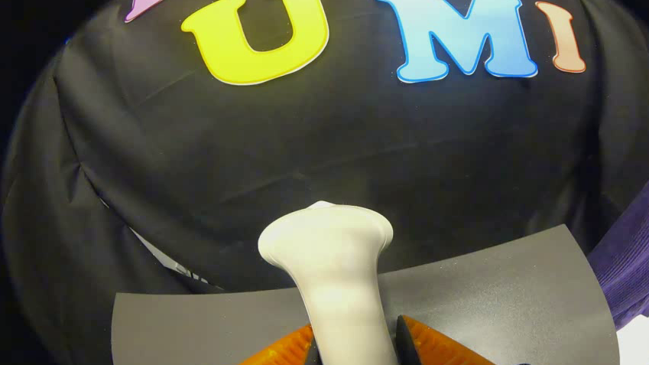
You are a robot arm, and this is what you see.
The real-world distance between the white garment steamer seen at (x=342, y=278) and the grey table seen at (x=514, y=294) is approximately 12.9 centimeters.
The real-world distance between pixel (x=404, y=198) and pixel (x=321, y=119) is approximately 32.5 centimeters.
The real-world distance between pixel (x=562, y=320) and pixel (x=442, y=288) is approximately 10.8 centimeters.
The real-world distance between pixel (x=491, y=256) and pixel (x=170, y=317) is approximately 31.0 centimeters.
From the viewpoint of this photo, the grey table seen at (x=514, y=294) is 12.4 centimeters away.
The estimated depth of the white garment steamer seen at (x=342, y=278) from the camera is 13.2 centimeters.
